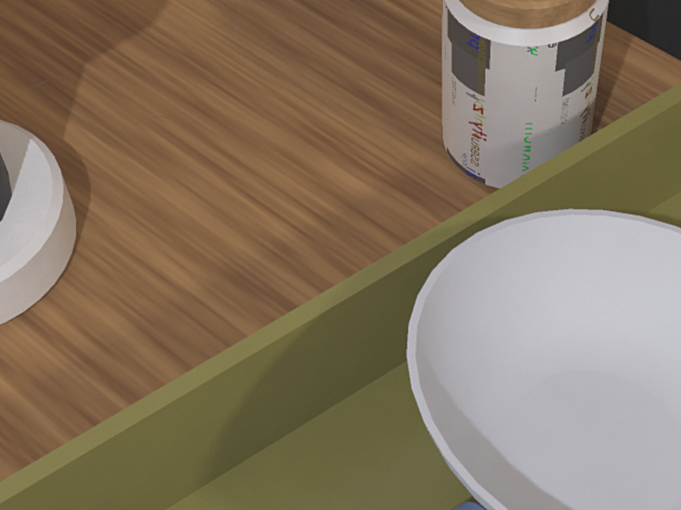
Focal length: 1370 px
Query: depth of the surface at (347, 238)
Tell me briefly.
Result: The surface at (347, 238) is at a depth of 0.637 meters.
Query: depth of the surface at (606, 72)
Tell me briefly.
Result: The surface at (606, 72) is at a depth of 0.688 meters.
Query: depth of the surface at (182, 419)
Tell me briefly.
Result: The surface at (182, 419) is at a depth of 0.518 meters.
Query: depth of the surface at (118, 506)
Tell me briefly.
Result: The surface at (118, 506) is at a depth of 0.535 meters.
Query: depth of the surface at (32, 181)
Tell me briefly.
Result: The surface at (32, 181) is at a depth of 0.623 meters.
